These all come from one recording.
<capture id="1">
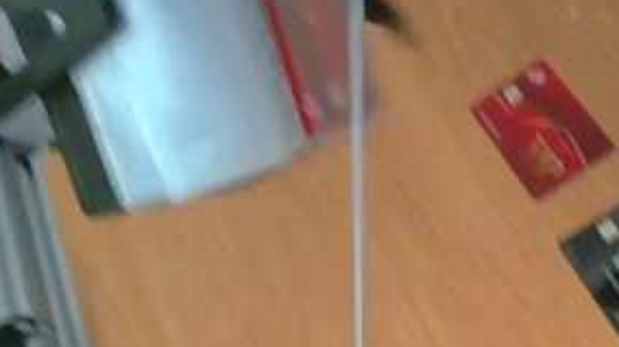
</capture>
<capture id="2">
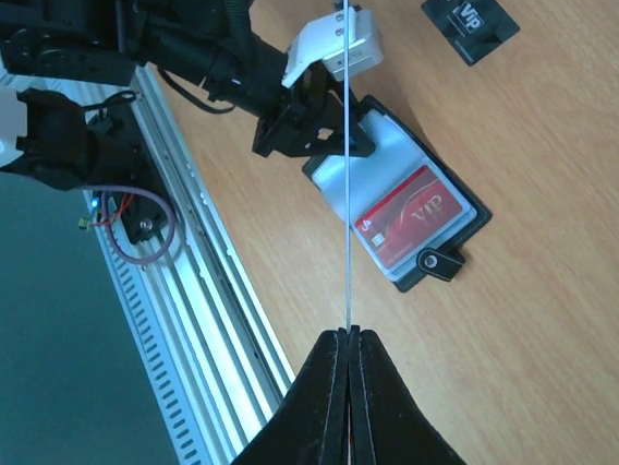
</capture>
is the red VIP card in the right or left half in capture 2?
right
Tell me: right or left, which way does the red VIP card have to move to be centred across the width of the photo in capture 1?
left
